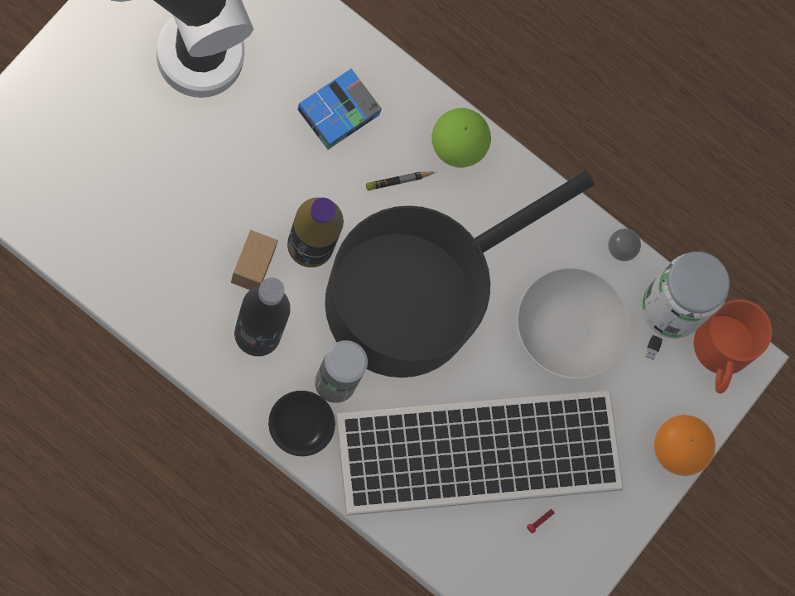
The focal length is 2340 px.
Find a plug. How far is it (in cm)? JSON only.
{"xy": [653, 347], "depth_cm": 305.2}
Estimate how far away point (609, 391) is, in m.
3.02
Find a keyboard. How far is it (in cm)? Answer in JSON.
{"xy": [478, 452], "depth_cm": 298.0}
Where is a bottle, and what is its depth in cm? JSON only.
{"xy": [262, 318], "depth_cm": 283.2}
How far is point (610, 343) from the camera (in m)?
3.04
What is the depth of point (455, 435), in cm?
298.1
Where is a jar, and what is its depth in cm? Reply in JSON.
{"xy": [686, 295], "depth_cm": 293.1}
